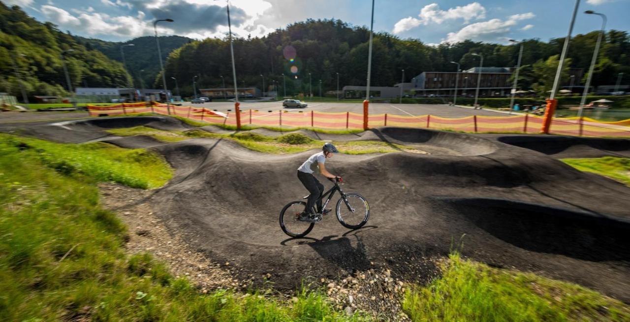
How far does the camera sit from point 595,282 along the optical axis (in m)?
5.11

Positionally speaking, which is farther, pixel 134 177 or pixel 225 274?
pixel 134 177

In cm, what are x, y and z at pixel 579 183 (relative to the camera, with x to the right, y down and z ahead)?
(1070, 91, 971)

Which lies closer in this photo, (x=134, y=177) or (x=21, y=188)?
(x=21, y=188)

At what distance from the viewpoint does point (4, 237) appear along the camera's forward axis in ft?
12.0

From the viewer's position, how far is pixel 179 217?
24.0ft

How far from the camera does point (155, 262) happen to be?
4938 mm

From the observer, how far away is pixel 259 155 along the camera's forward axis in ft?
46.1

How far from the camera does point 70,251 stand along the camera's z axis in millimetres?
4051

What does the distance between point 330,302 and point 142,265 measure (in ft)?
12.0

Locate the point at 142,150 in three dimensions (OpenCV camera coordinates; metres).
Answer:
(-9.42, -0.55, 13.12)

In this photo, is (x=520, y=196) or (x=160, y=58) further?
(x=160, y=58)

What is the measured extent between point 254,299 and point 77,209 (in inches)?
186

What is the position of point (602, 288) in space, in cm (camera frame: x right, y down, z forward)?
(587, 260, 490)

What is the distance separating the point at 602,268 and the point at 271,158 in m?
12.1

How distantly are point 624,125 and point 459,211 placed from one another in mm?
32241

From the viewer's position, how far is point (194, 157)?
45.2 feet

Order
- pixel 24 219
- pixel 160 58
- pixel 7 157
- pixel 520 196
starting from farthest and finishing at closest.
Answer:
pixel 160 58, pixel 520 196, pixel 7 157, pixel 24 219

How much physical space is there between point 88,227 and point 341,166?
8.52 meters

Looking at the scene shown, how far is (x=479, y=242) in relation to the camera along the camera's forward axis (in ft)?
20.6

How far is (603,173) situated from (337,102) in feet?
224

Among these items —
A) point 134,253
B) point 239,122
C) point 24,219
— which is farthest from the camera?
point 239,122

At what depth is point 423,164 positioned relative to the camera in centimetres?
1076
